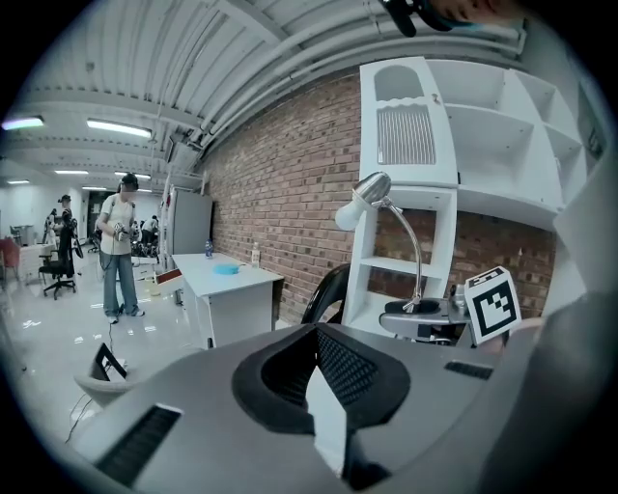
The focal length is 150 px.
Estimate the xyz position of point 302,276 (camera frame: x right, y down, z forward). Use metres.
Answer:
(-0.054, 0.192, 0.978)

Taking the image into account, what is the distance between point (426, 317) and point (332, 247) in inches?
27.68

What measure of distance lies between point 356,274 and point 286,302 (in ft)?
2.516

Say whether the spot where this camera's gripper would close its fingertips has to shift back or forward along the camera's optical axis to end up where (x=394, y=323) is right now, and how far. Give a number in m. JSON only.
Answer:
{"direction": "forward", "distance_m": 0.071}

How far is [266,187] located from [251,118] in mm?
1170

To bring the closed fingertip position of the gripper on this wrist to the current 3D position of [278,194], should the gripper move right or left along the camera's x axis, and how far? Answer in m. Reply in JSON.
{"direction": "left", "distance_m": 0.258}

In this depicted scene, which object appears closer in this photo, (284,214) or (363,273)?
(363,273)

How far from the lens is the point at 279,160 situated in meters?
1.074

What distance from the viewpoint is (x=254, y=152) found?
1279 mm

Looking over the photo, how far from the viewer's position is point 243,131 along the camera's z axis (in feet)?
4.727

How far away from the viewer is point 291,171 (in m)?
1.006

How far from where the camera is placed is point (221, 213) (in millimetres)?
1676

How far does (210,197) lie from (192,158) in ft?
5.850

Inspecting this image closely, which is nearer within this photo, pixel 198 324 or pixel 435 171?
pixel 435 171

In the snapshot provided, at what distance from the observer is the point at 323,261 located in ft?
2.913

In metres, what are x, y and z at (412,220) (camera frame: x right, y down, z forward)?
(0.481, -0.132, 0.599)

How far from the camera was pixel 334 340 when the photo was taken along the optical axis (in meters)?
0.085

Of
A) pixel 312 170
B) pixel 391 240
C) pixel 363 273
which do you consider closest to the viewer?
pixel 363 273

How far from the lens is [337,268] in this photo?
45.7 centimetres

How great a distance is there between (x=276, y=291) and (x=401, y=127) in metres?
1.215

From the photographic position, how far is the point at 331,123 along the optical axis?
80.4cm

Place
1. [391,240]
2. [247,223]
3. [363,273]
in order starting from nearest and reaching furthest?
[363,273], [391,240], [247,223]

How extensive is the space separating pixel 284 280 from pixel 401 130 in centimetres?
107.6

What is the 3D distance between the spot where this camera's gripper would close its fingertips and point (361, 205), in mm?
200

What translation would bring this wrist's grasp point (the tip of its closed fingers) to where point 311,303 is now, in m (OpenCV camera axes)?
(-0.006, 0.086, 0.243)

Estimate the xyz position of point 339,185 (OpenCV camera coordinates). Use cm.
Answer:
(16.8, -36.7, 80.5)

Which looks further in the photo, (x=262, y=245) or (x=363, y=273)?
(x=262, y=245)
